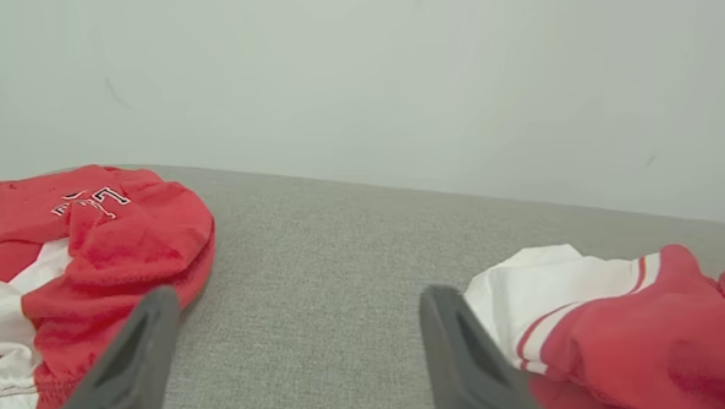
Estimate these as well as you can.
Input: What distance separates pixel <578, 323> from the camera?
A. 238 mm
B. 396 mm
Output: A.
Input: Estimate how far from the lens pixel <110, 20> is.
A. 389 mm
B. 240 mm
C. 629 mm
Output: C.
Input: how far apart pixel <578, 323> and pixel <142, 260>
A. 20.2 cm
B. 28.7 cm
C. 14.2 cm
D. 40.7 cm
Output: A.
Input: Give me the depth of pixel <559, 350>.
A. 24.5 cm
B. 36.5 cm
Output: A.
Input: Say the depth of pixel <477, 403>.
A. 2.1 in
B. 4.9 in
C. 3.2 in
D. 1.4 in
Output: C.
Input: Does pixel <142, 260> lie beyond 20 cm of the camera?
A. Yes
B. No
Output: A.
